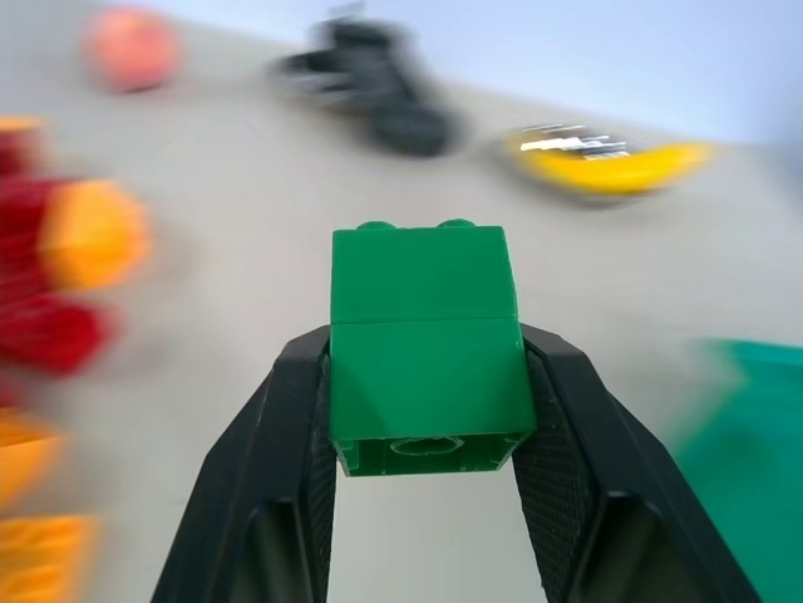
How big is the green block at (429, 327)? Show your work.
Physical size ≈ 4.8 cm
Endpoints: (427, 227), (434, 472)
Apparent size = √((434 − 427)² + (472 − 227)²) = 245 px
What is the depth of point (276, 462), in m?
0.060
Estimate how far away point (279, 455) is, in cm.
6.1
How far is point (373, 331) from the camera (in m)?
0.085
